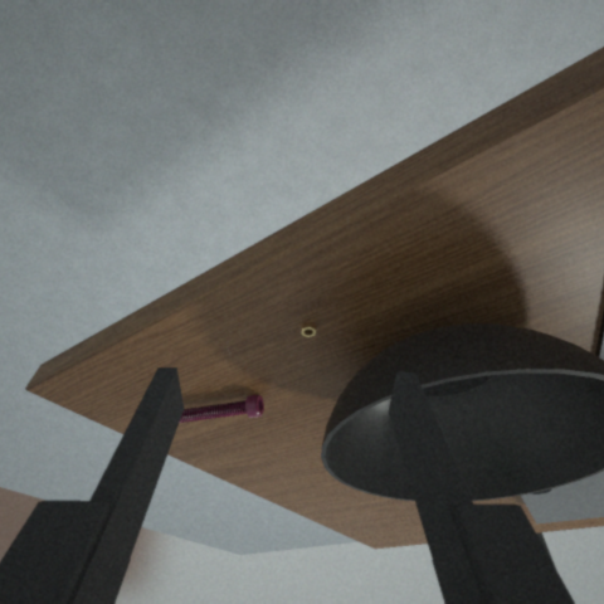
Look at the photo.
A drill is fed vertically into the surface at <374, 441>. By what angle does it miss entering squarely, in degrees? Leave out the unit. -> 57
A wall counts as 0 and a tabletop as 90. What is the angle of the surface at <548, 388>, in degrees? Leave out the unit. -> 43
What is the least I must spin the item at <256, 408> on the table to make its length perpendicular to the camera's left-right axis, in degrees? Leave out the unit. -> 71
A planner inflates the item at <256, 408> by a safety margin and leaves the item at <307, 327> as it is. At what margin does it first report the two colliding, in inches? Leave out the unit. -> 3.5
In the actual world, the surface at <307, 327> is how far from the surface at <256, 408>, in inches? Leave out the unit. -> 4.0
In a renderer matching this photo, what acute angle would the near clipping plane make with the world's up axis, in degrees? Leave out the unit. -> 45
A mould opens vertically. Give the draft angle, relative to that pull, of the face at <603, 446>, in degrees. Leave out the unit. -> 13
